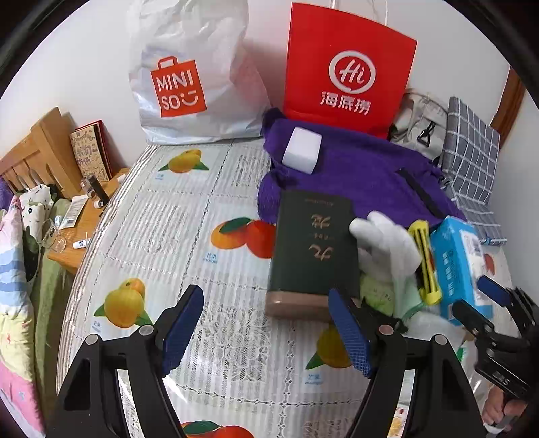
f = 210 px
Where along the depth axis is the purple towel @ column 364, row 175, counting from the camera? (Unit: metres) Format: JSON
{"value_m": 0.321}
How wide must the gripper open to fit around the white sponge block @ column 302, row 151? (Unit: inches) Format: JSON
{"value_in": 1.9}
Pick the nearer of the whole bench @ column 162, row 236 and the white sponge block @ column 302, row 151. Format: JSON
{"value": "whole bench"}
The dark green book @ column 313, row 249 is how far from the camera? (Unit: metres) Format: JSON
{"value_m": 0.172}
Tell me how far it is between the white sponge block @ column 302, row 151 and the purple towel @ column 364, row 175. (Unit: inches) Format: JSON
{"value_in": 4.8}
